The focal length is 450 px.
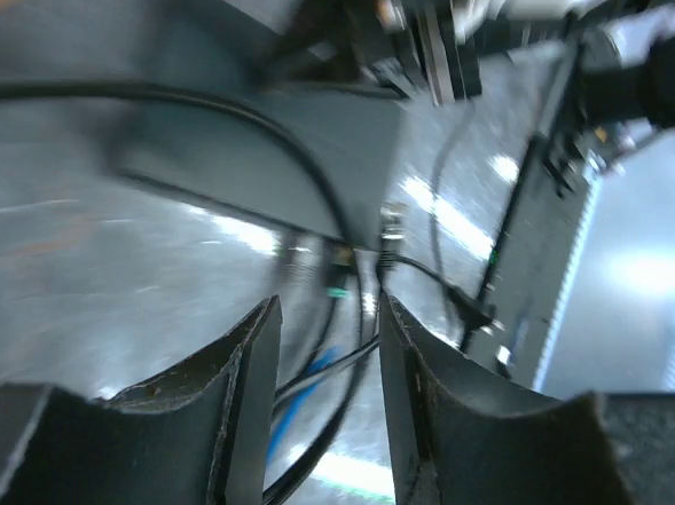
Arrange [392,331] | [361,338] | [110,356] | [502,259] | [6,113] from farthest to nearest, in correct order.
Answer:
[502,259] > [361,338] > [110,356] > [6,113] > [392,331]

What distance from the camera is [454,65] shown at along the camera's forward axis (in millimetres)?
135

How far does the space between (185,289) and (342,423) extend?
0.140 m

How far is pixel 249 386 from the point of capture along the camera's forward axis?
9.1 cm

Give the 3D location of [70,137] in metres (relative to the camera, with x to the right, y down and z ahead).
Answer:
(-0.127, -0.055, 0.211)

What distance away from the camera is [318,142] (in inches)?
10.43

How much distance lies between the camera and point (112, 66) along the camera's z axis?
0.220 m

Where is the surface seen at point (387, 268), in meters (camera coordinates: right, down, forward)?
(0.034, 0.011, 0.308)

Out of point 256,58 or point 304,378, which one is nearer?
point 256,58

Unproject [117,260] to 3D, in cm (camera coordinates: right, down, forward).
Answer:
(-11.1, 0.4, 22.5)

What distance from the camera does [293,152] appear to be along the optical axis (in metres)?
0.256

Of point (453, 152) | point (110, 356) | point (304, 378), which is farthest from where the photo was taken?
point (453, 152)

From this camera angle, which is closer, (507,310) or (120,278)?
(120,278)

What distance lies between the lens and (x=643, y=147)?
1.839 ft

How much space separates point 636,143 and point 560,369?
29.5cm

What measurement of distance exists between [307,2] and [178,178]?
0.099 metres

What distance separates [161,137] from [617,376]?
1.984 feet

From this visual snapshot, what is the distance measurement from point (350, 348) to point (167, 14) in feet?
0.764

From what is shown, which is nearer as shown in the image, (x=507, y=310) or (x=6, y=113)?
(x=6, y=113)

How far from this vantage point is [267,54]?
0.724ft

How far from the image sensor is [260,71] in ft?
0.784

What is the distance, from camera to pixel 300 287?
29.1cm

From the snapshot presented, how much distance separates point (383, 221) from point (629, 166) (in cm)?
45.4
